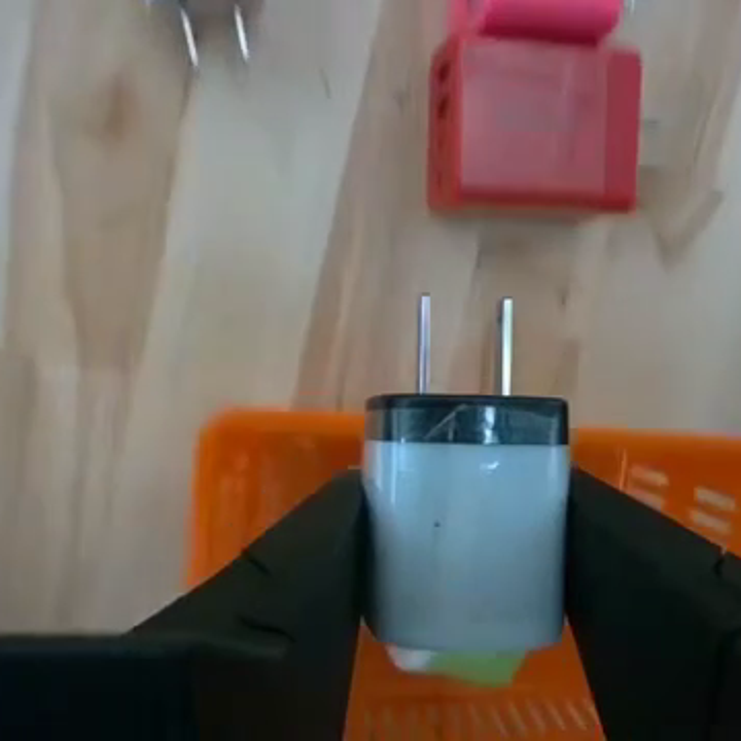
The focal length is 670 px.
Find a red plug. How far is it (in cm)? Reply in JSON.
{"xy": [532, 101], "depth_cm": 17.7}
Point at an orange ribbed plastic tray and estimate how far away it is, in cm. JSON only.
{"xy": [715, 480], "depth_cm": 17.7}
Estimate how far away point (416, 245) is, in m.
0.201
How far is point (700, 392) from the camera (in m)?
0.233
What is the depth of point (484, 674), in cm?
8.8
